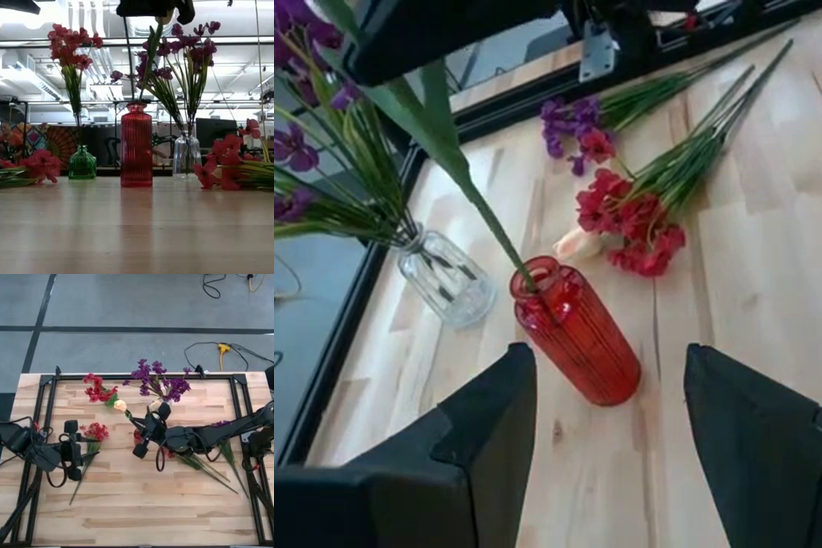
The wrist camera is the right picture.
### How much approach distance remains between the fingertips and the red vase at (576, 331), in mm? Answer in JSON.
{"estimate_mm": 188}

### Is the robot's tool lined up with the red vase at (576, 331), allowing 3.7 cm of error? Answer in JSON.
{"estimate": false}

